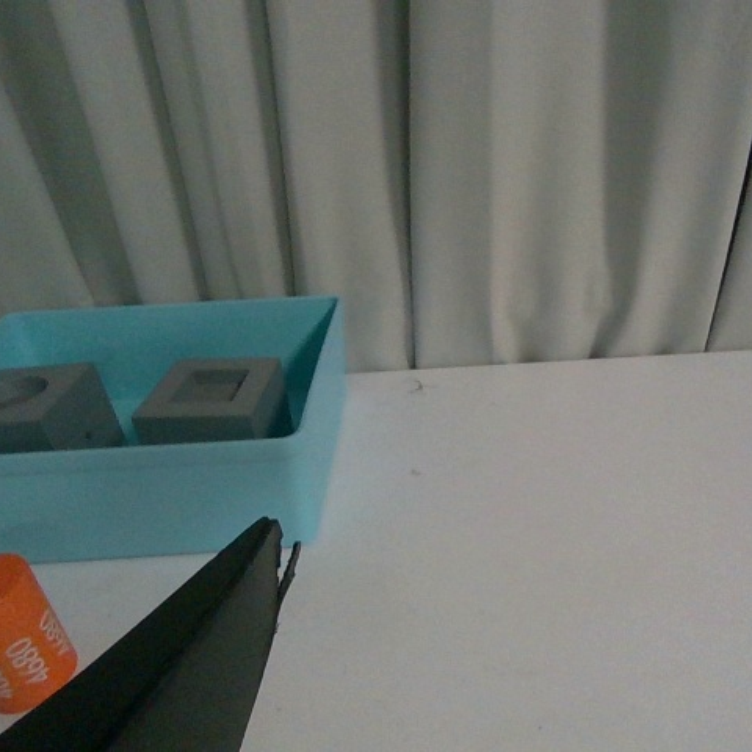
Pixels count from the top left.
A mislabeled point sits on the orange cylinder seen at (x=16, y=654) although it was supposed to mark the square-recess gray cube seen at (x=229, y=398). Is the mistake an offset to the right or left? left
If something is placed just left of the orange cylinder seen at (x=16, y=654) in the picture, is it on the side of the orange cylinder seen at (x=16, y=654) that faces the square-recess gray cube seen at (x=229, y=398)? no
Suppose the image is mirrored top-to-bottom; is the square-recess gray cube seen at (x=229, y=398) then positioned lower in it than the orange cylinder seen at (x=16, y=654)? yes
If a flash went off at the camera, which object would its light reach last, the square-recess gray cube seen at (x=229, y=398) or the orange cylinder seen at (x=16, y=654)? the square-recess gray cube
A rangefinder aimed at the square-recess gray cube seen at (x=229, y=398) accidentally measured the orange cylinder seen at (x=16, y=654) instead. Is the resulting reading for the square-recess gray cube seen at (x=229, y=398) too low or too high? too low
